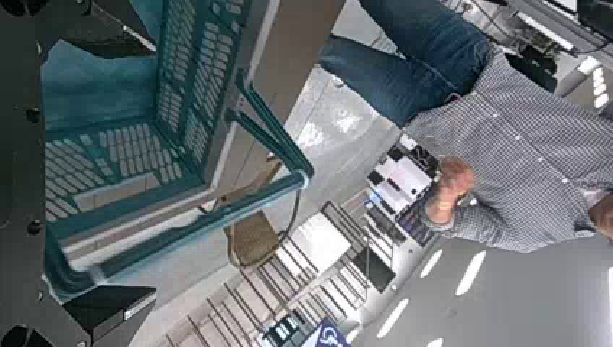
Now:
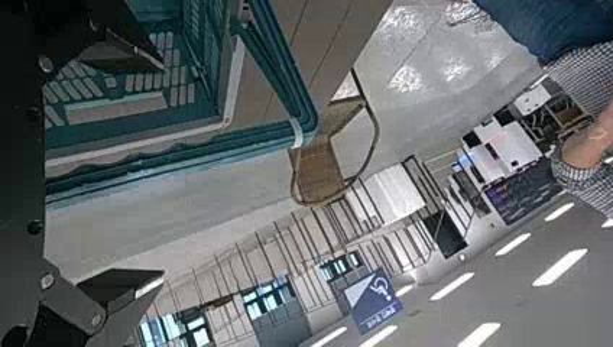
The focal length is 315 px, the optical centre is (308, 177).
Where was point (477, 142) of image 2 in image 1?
[380, 179]
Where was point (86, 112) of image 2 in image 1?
[93, 198]
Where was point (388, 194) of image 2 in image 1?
[316, 243]
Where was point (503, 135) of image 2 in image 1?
[399, 169]
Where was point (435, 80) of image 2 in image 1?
[335, 132]
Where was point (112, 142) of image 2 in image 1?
[124, 219]
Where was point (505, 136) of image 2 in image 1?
[400, 170]
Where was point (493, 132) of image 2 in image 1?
[390, 168]
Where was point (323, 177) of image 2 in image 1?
[257, 236]
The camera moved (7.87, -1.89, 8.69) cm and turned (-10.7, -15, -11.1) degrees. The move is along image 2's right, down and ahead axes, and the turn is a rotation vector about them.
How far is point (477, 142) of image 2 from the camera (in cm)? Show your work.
Match in image 1: (380, 179)
Lens distortion: small
With the camera's turn undone = (380, 179) rotated by (10.7, 15, 11.1) degrees = (480, 141)
Parallax in x = 480 - 477 = 3 px, too small to triangulate
Estimated depth ≈ 577.0 cm
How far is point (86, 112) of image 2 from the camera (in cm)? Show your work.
Match in image 1: (93, 198)
Lens distortion: small
With the camera's turn undone = (93, 198) rotated by (10.7, 15, 11.1) degrees = (200, 110)
Parallax in x = 200 - 86 = 114 px
Pixels from centre = 200 - 308 = -108 px
Depth = (focal length × move right - pixels from centre × move ahead) / parallax = (315 × 7.87 - (-108) × 8.69) / 114 = (2479.05 - (-938.52)) / 114 = 3417.57 / 114 = 30.0 cm
